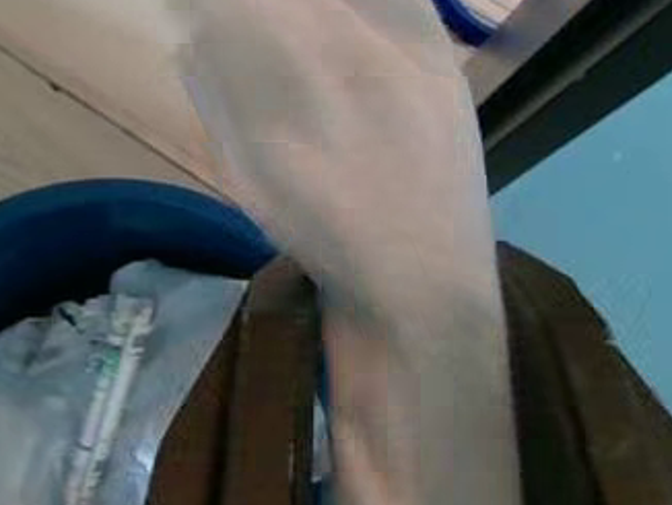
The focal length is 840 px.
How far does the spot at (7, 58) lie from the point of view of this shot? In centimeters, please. Its depth is about 78 cm.
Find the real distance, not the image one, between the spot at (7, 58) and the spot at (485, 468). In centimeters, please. The distance is about 79 cm.
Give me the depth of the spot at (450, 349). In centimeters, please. It's about 8 cm away.
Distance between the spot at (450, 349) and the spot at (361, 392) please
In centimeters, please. About 1 cm.
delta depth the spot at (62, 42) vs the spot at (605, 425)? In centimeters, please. The spot at (62, 42) is farther by 72 cm.
